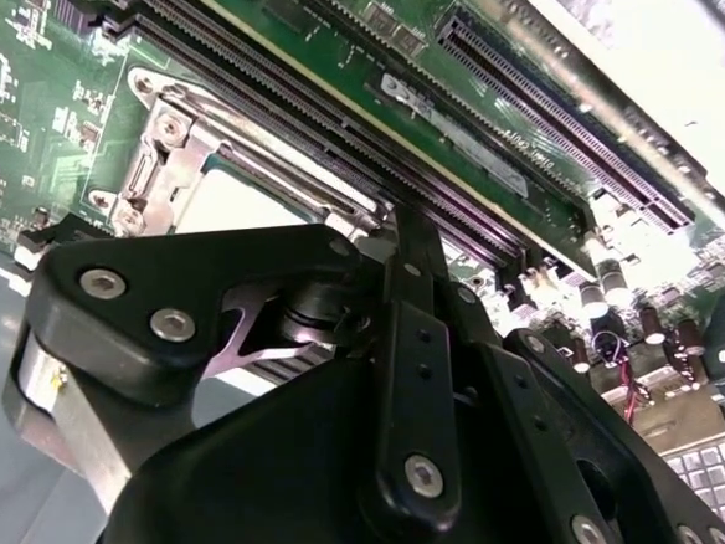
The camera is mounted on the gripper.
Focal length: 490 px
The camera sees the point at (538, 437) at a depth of 8.0 centimetres.
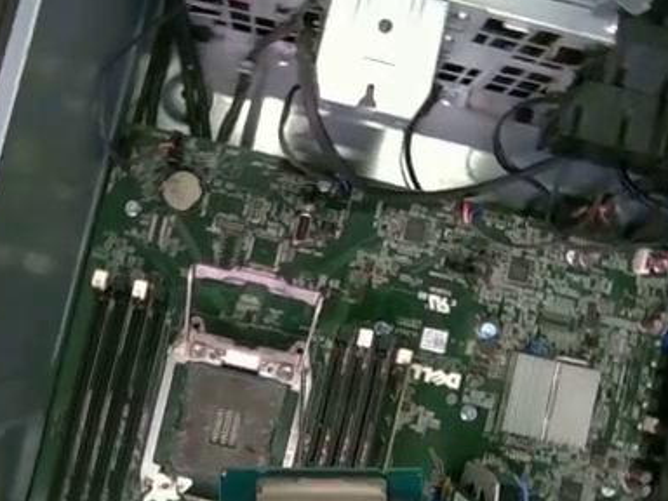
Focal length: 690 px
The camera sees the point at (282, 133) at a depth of 37.8 centimetres.
